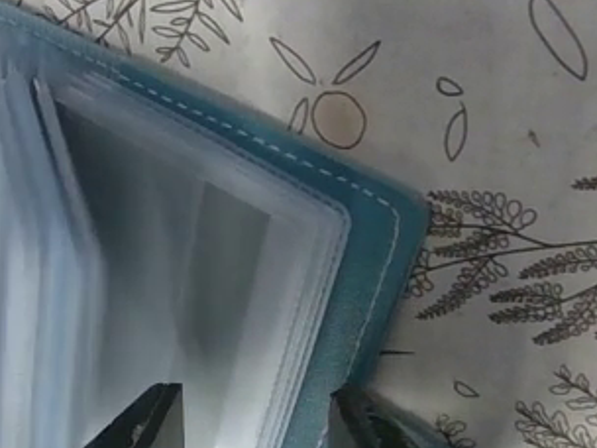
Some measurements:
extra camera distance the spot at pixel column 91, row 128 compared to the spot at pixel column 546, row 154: 3.5 centimetres.
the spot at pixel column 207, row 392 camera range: 16.4 centimetres.
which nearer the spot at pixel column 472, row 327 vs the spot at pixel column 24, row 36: The spot at pixel column 472, row 327.
